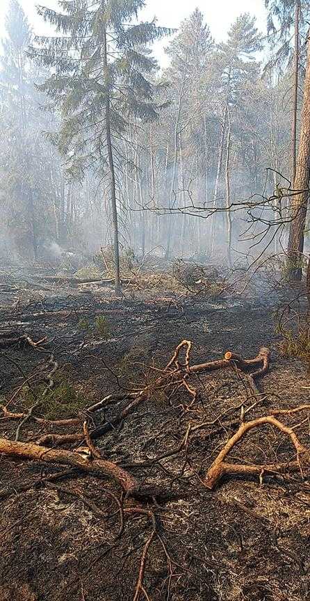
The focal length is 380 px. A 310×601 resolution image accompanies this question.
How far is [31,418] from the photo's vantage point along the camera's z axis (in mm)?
4570

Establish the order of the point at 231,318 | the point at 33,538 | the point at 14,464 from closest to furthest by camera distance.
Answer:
1. the point at 33,538
2. the point at 14,464
3. the point at 231,318

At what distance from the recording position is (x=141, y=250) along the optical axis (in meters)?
36.1

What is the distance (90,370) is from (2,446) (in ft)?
8.84

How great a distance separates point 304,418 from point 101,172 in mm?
13681

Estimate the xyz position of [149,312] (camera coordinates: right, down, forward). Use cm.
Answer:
(-15, 34, 1073)

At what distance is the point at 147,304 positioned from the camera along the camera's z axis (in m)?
11.9

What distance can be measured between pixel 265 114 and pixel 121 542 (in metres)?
37.4

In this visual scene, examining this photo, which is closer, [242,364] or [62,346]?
[242,364]

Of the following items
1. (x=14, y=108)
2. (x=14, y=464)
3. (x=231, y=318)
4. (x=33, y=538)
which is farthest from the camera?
(x=14, y=108)

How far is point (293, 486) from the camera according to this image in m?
3.40

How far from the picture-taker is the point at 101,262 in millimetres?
19828

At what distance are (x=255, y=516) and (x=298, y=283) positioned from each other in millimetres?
8797

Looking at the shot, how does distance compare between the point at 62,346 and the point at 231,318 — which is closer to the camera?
the point at 62,346

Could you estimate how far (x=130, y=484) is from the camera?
10.6ft

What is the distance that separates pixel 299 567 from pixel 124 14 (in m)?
16.4

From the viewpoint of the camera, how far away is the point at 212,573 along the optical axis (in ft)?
8.39

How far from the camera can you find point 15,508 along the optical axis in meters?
3.21

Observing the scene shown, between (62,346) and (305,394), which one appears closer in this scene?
(305,394)

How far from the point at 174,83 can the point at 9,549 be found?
102 ft

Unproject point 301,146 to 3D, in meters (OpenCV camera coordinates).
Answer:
(4.40, -4.63, 11.45)

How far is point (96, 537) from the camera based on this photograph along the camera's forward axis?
287 centimetres

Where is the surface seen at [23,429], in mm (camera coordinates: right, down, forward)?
(-1551, 1526, 4504)
